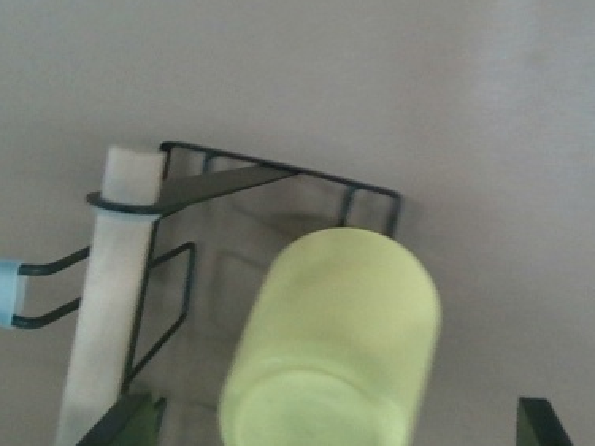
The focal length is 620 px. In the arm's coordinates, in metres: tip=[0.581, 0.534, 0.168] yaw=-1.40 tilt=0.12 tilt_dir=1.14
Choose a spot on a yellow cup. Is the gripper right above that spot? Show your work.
Yellow cup: at (330, 367)
Going straight down, the gripper lands at: (350, 392)
Error right in the image ≈ -0.005 m
Error up in the image ≈ 0.007 m
Image right, in the arm's axes = (cos(yaw), sin(yaw)) = (cos(-1.40), sin(-1.40)) = (0.170, -0.985)
Image up, in the arm's axes = (-sin(yaw), cos(yaw)) = (0.985, 0.170)
Move = error right · image right + error up · image up = -0.005 · (0.170, -0.985) + 0.007 · (0.985, 0.170) = (0.006, 0.006) m
Target = tip + move = (0.581, 0.534) + (0.006, 0.006) = (0.587, 0.540) m
Length of the move = √(0.006² + 0.006²) = 0.008 m
Lined up (within 0.02 m)? 0.008 < 0.02, so yes
